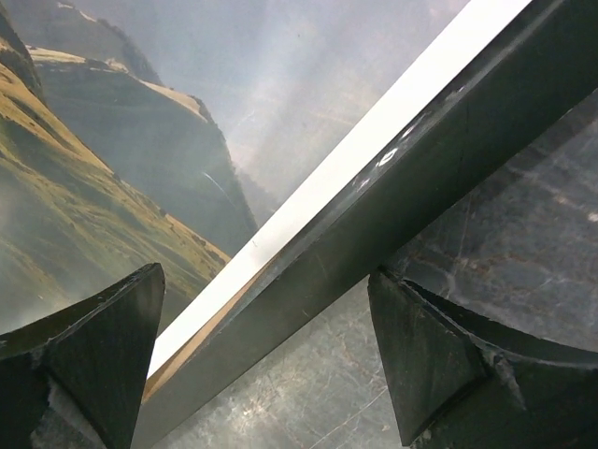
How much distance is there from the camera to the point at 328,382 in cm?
18.0

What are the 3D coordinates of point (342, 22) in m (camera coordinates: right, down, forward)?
(0.014, -0.066, 0.134)

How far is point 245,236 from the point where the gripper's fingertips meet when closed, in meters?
0.031

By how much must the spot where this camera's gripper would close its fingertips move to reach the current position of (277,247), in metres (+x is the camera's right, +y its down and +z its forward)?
(0.004, -0.008, 0.017)

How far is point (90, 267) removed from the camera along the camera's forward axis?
22.0 centimetres

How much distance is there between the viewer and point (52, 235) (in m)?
0.227

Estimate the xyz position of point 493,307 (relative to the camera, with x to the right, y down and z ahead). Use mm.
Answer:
(65, 28, 140)

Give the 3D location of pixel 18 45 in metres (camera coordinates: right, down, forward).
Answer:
(-0.148, -0.095, 0.201)

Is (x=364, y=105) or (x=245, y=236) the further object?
(x=245, y=236)

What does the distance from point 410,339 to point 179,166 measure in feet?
0.406

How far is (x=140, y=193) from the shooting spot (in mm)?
193

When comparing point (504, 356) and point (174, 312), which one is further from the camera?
point (174, 312)

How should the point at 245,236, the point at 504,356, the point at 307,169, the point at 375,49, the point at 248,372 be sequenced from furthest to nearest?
1. the point at 248,372
2. the point at 245,236
3. the point at 307,169
4. the point at 375,49
5. the point at 504,356

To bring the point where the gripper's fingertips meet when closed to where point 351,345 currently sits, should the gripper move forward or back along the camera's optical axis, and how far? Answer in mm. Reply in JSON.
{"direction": "forward", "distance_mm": 21}

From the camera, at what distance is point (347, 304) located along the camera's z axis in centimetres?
16.5

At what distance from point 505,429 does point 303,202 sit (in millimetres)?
105

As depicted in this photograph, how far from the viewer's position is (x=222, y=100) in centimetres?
16.2

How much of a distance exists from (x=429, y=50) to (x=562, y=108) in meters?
0.041

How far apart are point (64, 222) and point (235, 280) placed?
0.116m

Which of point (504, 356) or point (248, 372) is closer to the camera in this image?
point (504, 356)

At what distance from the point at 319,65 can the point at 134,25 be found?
8.7 centimetres

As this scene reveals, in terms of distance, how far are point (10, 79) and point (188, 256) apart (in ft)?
0.478

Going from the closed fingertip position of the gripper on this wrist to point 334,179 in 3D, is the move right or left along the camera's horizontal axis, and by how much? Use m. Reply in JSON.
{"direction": "right", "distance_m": 0.026}

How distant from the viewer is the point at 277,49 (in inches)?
5.75

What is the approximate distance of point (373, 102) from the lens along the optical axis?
13.9 cm

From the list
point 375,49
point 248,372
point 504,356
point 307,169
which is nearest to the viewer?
point 504,356

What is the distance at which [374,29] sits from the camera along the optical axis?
13.1cm
